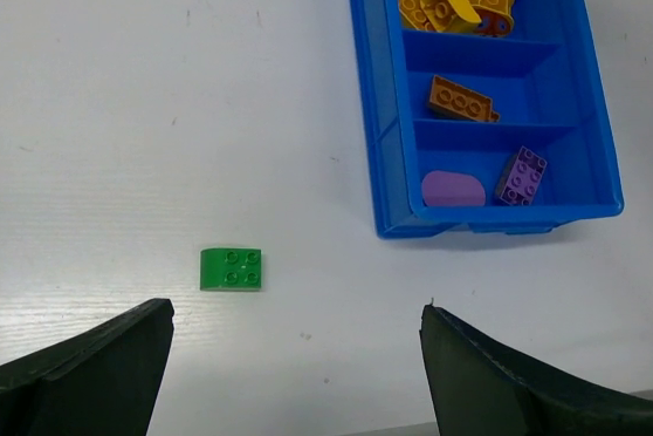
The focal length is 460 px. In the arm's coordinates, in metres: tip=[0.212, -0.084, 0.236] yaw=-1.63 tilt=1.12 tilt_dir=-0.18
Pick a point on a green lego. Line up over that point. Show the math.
Green lego: at (227, 268)
Going straight down, the gripper lands at: (233, 343)
Gap right in the image ≈ -0.009 m
Gap up in the image ≈ 0.057 m
Image right, in the arm's axes = (cos(yaw), sin(yaw)) = (cos(-1.63), sin(-1.63)) = (-0.059, -0.998)
Image up, in the arm's axes = (-sin(yaw), cos(yaw)) = (0.998, -0.059)
Move = gap right × image right + gap up × image up = -0.009 × (-0.059, -0.998) + 0.057 × (0.998, -0.059) = (0.057, 0.006) m
New position = tip + move = (0.212, -0.084) + (0.057, 0.006) = (0.269, -0.078) m
Length of the move = √(0.057² + 0.006²) = 0.057 m
Lined up already (within 0.02 m)? 0.057 ≥ 0.02, so no
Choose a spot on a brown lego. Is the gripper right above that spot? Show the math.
Brown lego: at (454, 100)
Going straight down, the gripper lands at: (233, 343)
Gap right in the image ≈ 0.190 m
Gap up in the image ≈ 0.226 m
Image right, in the arm's axes = (cos(yaw), sin(yaw)) = (cos(-1.63), sin(-1.63)) = (-0.059, -0.998)
Image up, in the arm's axes = (-sin(yaw), cos(yaw)) = (0.998, -0.059)
Move = gap right × image right + gap up × image up = 0.190 × (-0.059, -0.998) + 0.226 × (0.998, -0.059) = (0.214, -0.203) m
New position = tip + move = (0.212, -0.084) + (0.214, -0.203) = (0.426, -0.287) m
Length of the move = √(0.214² + (-0.203)²) = 0.295 m
Lined up (within 0.02 m)? 0.295 ≥ 0.02, so no
